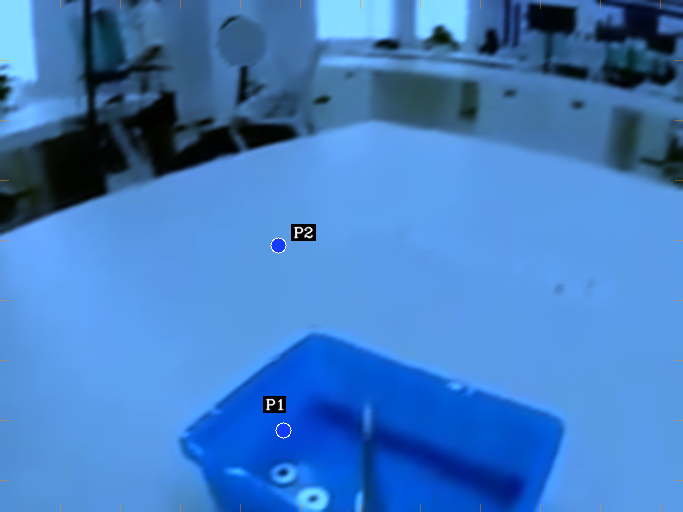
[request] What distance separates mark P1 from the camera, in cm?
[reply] about 29.8 cm
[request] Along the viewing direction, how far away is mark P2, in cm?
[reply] about 56.9 cm
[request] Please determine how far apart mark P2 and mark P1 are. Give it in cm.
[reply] about 29.8 cm
